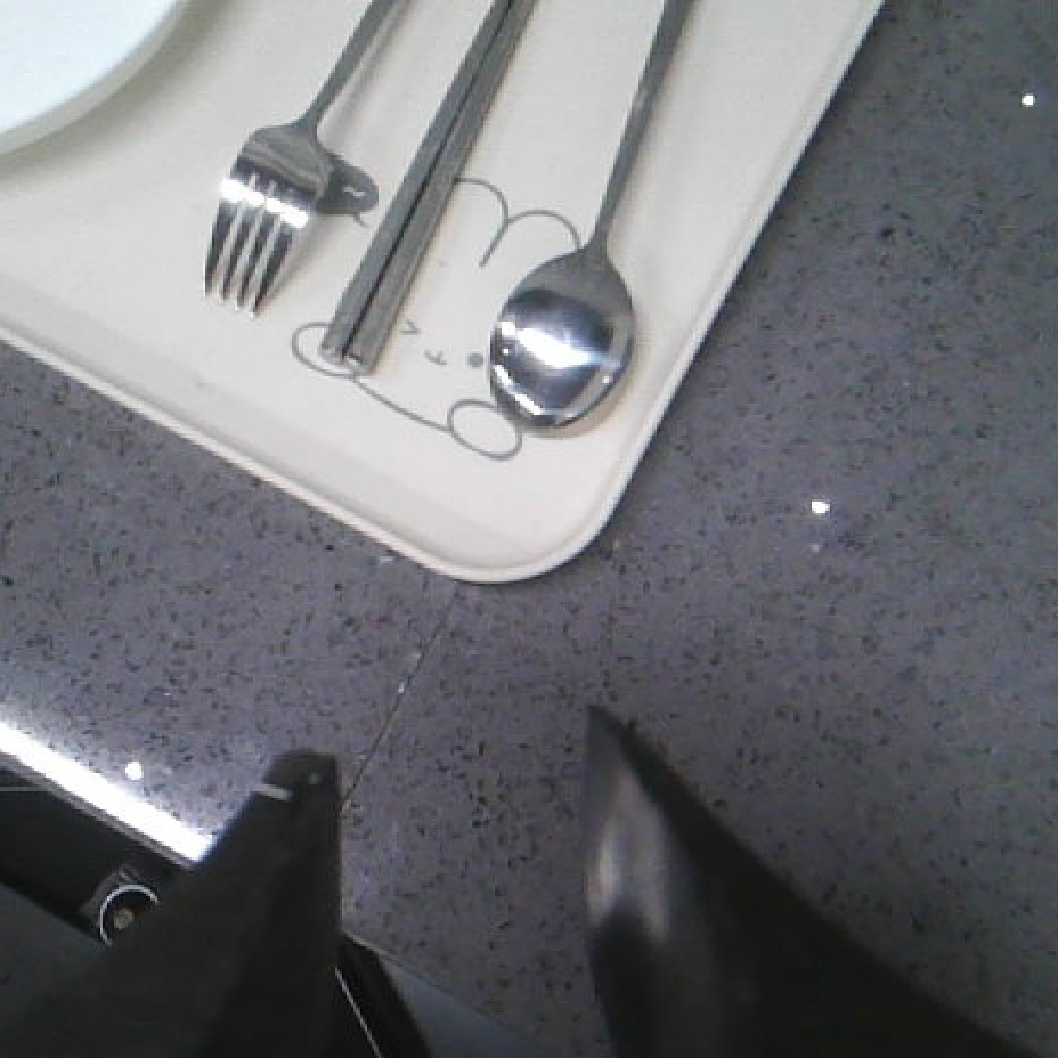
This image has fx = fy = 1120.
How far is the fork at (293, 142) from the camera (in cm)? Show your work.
Real size ≈ 2.0 cm
Edge pixels: (269, 128), (336, 167)
Apparent size = √((336 − 269)² + (167 − 128)²) = 78 px
Depth = focal length × real size / apparent size = 1120 × 2.0 / 78 = 28.7 cm
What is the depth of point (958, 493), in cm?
29.2
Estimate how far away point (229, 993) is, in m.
0.07
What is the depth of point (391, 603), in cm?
28.4
